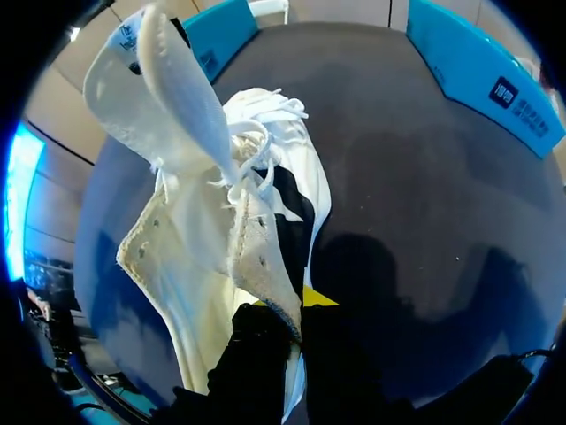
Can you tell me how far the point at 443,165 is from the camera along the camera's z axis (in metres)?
0.154

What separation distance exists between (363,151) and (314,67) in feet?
0.584

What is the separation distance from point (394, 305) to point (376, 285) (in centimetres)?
2.7

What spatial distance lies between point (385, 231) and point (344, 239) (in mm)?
38

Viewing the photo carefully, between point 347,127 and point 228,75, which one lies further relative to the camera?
point 228,75

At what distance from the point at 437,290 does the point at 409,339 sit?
0.053m

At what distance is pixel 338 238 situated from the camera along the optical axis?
15.9 cm

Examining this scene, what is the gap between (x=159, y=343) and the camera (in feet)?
0.529

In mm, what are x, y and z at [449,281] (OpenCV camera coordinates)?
(150, 61, 127)

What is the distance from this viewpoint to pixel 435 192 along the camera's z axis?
5.89 inches

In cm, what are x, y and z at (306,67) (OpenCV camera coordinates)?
(1.7, -23.6, 22.3)

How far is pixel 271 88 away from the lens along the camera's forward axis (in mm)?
221

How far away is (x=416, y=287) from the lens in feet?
0.440

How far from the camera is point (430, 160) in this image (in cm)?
15.8

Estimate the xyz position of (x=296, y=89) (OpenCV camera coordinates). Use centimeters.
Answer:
(0.2, -17.5, 21.2)

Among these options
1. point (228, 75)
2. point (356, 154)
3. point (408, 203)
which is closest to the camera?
point (408, 203)

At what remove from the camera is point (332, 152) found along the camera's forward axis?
0.587ft

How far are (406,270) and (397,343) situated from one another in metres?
0.072

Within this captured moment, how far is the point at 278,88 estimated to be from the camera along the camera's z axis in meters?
0.217

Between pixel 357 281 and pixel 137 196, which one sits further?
pixel 137 196

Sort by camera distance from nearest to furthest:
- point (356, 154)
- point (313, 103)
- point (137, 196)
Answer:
point (356, 154) → point (313, 103) → point (137, 196)

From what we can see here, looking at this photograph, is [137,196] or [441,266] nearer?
[441,266]
